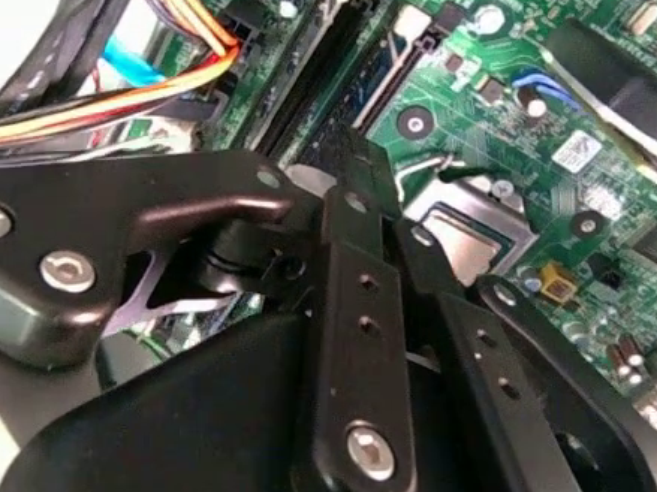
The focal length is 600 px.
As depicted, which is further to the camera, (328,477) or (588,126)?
(588,126)

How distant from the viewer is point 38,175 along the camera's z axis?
86mm

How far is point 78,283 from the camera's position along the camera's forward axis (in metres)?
0.074

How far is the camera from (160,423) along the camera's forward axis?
0.066 meters

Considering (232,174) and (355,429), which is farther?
(232,174)

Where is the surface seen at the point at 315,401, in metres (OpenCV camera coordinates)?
(-0.002, 0.018, 0.071)

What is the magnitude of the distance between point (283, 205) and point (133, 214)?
0.034 metres

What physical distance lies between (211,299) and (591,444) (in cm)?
7.1

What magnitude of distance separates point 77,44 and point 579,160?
15.8 cm

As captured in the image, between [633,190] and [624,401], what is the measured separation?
0.389 feet

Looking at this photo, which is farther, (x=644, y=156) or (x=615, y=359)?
(x=615, y=359)

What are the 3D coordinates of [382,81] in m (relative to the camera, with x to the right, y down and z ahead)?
(0.015, -0.048, 0.169)

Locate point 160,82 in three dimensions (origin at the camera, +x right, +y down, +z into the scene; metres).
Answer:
(-0.042, -0.041, 0.144)

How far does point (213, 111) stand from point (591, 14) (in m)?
0.113

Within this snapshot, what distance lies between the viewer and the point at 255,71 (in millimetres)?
179

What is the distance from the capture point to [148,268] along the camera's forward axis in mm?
101

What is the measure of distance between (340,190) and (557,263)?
5.01 inches

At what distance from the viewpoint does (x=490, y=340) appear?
0.328 feet

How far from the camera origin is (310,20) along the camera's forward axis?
16.0 centimetres

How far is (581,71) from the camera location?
0.128m

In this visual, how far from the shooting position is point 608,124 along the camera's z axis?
0.135 meters

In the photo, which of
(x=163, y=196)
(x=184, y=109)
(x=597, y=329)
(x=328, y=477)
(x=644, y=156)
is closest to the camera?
(x=328, y=477)

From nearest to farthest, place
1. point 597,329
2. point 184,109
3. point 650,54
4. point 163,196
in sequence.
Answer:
point 163,196
point 184,109
point 650,54
point 597,329
